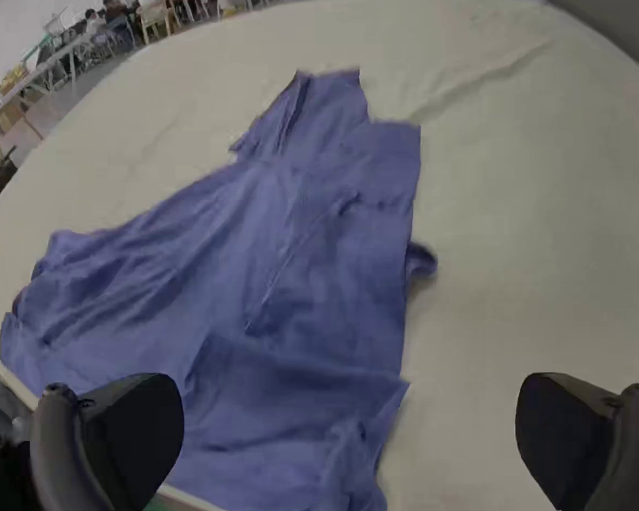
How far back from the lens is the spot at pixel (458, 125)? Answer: Along the camera's viewing axis, the spot at pixel (458, 125) is 13.4 inches out.
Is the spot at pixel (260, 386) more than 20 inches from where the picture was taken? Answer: nope
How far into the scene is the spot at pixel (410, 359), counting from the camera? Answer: From the viewpoint of this photo, the spot at pixel (410, 359) is 8.4 inches away.
